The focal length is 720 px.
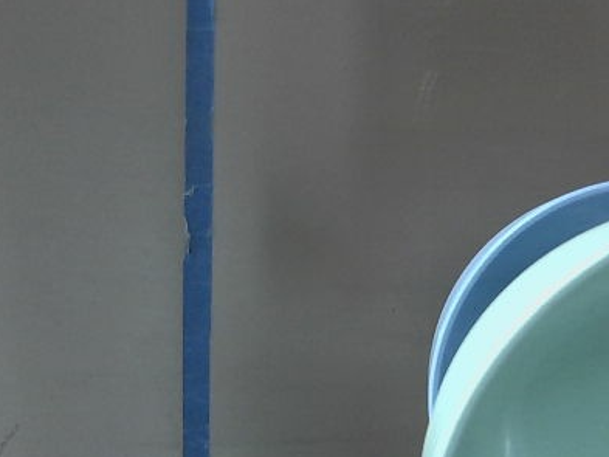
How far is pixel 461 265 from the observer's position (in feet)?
0.898

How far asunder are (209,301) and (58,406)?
0.225 feet

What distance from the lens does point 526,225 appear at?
0.217 metres

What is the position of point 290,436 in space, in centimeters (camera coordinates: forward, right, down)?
(27.9, -0.5, 8.1)

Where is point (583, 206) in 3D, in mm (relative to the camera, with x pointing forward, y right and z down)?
(219, 87, -7)

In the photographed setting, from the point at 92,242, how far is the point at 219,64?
0.079 meters

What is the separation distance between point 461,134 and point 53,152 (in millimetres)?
148

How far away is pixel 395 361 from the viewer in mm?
277

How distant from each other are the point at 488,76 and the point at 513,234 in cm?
7.8

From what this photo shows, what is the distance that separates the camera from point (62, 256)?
0.269 metres

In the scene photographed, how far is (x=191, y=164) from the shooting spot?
267mm

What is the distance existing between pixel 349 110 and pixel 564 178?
8.8cm

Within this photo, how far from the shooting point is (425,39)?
0.870 ft

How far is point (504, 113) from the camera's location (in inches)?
10.59

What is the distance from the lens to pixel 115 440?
0.276m

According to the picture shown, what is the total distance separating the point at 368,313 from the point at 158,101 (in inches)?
4.31

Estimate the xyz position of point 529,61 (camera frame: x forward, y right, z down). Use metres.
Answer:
(0.267, 0.085, -0.063)

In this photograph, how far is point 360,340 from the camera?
10.86 inches
